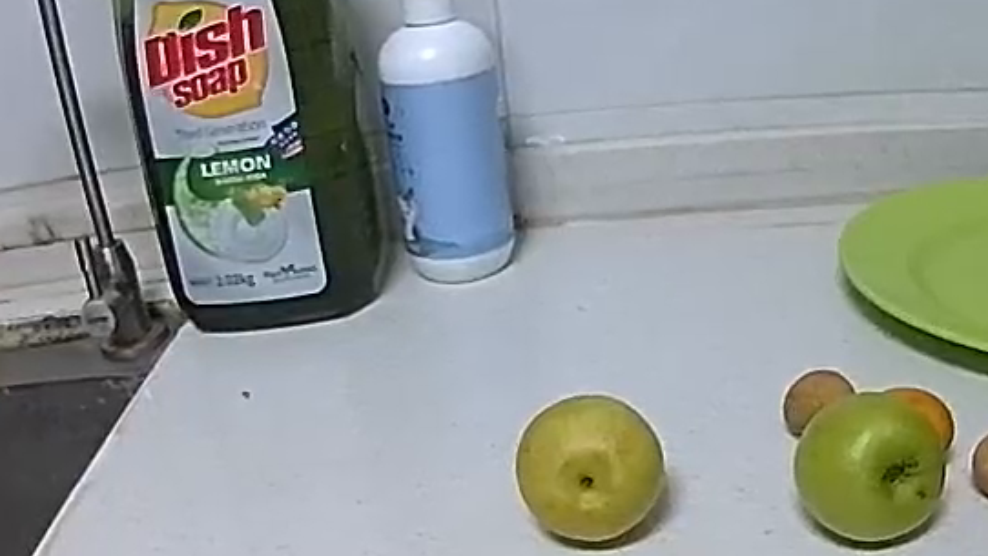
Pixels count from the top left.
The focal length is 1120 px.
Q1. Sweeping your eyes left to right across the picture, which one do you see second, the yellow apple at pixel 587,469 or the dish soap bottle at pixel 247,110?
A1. the yellow apple

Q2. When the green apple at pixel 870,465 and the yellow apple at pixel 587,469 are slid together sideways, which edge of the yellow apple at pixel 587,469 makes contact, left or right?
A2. right

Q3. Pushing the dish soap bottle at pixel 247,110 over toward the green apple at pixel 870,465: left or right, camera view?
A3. right

